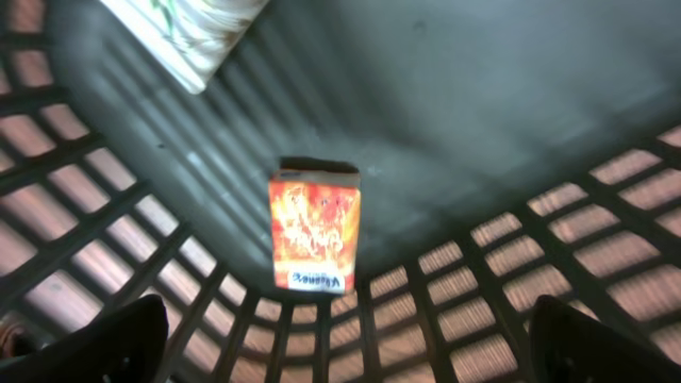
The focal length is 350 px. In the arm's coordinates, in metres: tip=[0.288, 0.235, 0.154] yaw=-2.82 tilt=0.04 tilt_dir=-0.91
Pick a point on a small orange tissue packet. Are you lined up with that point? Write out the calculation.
Small orange tissue packet: at (315, 197)
Going straight down, the gripper lands at: (343, 171)
Error right in the picture ≈ -0.015 m
Error up in the picture ≈ -0.010 m
Picture right, in the arm's axes = (cos(yaw), sin(yaw)) = (cos(-2.82), sin(-2.82)) = (-0.949, -0.316)
Picture up, in the arm's axes = (-sin(yaw), cos(yaw)) = (0.316, -0.949)
Move = error right × picture right + error up × picture up = -0.015 × (-0.949, -0.316) + (-0.010) × (0.316, -0.949) = (0.011, 0.014) m
Goal = tip + move = (0.288, 0.235) + (0.011, 0.014) = (0.299, 0.249) m
Length of the move = √(0.011² + 0.014²) = 0.018 m
Lined up (within 0.02 m)? 0.018 < 0.02, so yes
